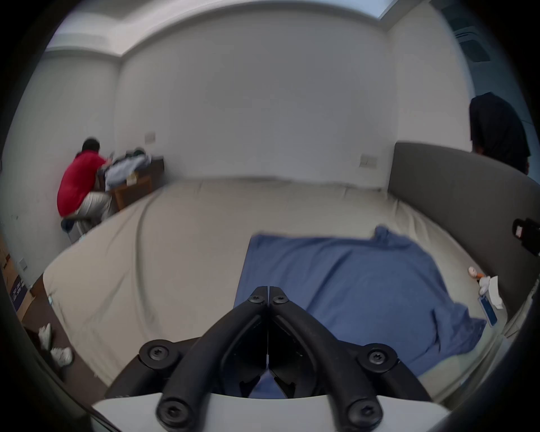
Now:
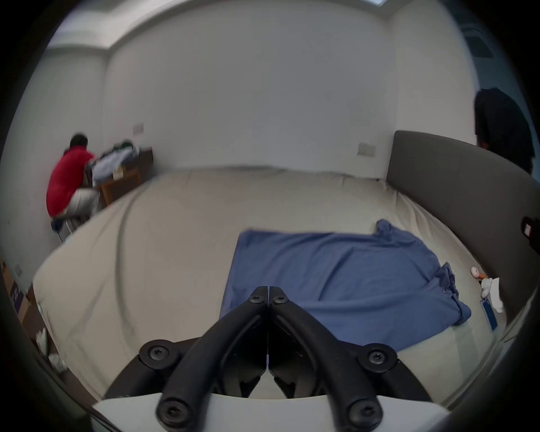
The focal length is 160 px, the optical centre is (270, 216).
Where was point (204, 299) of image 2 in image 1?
[220, 290]
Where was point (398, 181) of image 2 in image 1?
[399, 190]
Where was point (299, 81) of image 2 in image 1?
[303, 96]
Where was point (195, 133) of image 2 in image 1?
[205, 145]
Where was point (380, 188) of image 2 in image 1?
[382, 197]
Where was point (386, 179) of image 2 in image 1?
[388, 189]
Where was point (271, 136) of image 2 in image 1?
[277, 149]
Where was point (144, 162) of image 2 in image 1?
[155, 171]
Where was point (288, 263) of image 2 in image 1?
[293, 262]
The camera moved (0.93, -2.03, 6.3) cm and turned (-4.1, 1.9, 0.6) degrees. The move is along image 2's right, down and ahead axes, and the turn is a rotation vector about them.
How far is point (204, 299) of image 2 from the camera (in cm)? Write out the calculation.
Same point in image 1: (220, 290)
Lens distortion: too large to triangulate
Estimated depth ≈ 28.5 cm
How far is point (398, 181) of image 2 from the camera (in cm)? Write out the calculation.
Same point in image 1: (399, 190)
Lens distortion: too large to triangulate
Estimated depth ≈ 101.6 cm
